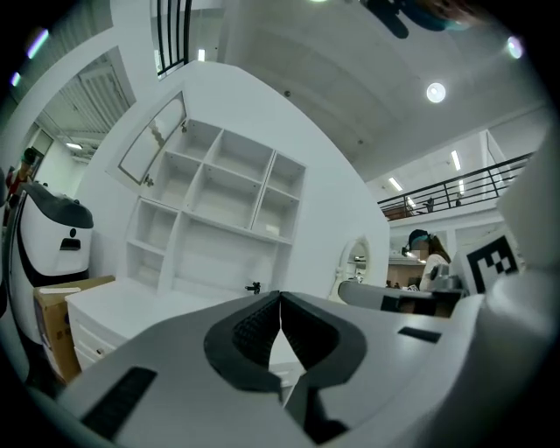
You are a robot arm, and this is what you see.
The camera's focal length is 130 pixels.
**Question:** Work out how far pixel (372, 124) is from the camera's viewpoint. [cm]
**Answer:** 312.3

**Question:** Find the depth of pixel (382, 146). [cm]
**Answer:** 348.7

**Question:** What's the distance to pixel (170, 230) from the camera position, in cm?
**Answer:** 77.6

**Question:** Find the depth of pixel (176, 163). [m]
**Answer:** 0.745

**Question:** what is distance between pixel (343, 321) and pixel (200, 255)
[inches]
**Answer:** 39.8

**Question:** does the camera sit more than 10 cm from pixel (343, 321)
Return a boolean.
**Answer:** false

